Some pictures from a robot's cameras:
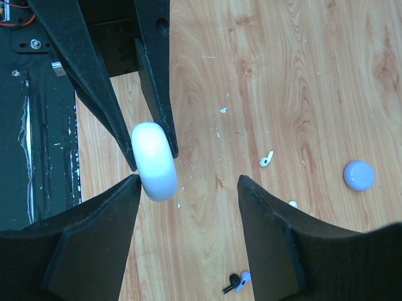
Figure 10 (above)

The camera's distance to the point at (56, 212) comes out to 13.4 inches.
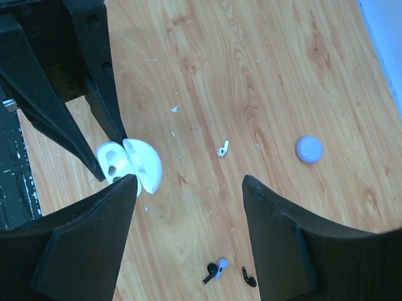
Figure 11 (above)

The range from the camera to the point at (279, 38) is 19.2 inches.
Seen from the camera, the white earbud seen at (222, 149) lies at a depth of 16.2 inches.
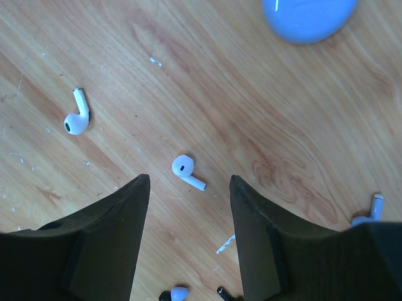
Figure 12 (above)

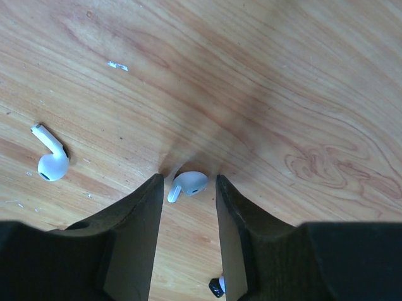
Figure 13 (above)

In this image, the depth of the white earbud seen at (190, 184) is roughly 5.6 inches.
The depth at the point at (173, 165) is 5.8 inches.
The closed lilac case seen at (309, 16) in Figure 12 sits 5.0 inches from the camera.
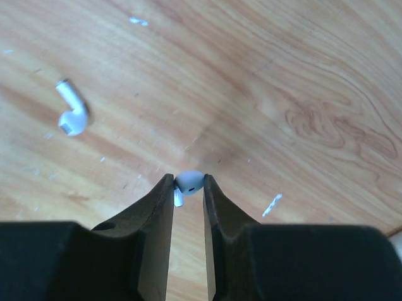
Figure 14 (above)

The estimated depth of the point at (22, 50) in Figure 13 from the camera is 4.2 inches.
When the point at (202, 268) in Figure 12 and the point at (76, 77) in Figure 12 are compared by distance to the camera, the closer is the point at (76, 77) in Figure 12.
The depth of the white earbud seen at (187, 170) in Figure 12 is 7.1 inches.
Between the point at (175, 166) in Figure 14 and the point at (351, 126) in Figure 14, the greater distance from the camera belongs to the point at (175, 166) in Figure 14.
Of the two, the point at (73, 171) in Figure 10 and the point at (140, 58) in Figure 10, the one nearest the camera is the point at (140, 58) in Figure 10.
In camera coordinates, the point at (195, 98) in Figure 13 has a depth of 4.7 inches.
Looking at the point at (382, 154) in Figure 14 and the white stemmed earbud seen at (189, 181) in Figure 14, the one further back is the point at (382, 154) in Figure 14.
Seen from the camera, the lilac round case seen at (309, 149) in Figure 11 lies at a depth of 17.3 inches.
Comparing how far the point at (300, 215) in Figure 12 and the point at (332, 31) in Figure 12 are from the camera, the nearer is the point at (332, 31) in Figure 12.
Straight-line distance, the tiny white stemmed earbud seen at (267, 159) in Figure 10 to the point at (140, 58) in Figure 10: 11.4 inches.
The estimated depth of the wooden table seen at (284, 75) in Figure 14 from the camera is 5.4 inches.
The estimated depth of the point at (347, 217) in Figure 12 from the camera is 7.4 inches.
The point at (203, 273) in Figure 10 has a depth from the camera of 14.3 inches.
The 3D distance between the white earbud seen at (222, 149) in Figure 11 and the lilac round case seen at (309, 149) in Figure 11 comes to 6.3 inches.
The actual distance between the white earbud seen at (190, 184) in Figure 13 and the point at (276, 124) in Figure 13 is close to 2.3 inches.
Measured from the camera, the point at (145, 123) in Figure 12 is 7.1 inches away.
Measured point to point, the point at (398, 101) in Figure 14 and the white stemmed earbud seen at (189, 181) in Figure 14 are 5.1 inches apart.
